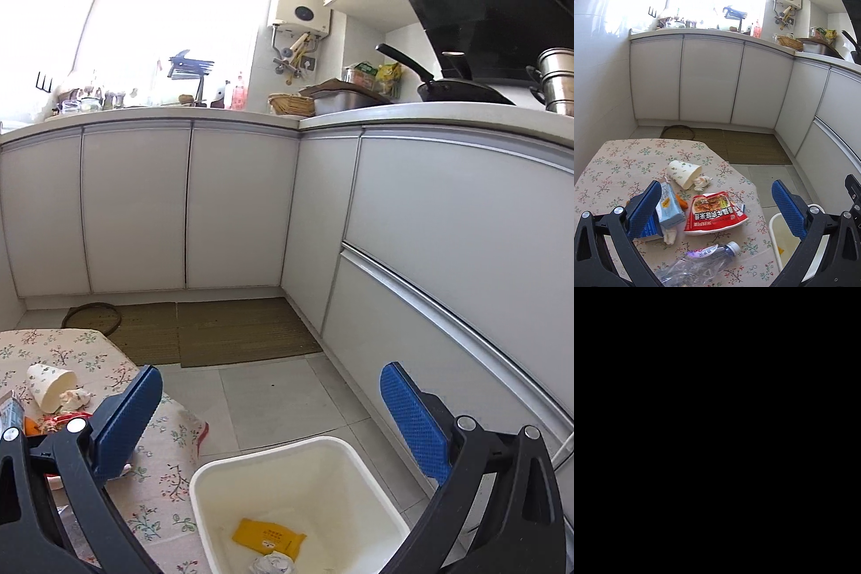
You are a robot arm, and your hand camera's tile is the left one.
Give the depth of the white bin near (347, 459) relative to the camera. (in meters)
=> Its depth is about 0.313 m.
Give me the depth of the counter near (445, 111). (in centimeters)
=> 34.2 cm from the camera.
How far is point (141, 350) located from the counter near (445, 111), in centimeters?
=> About 101.3 cm apart.
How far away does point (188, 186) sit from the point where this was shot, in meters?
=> Around 0.854 m.
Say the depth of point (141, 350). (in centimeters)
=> Approximately 78.3 cm.
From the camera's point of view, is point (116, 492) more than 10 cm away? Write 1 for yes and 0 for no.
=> 1
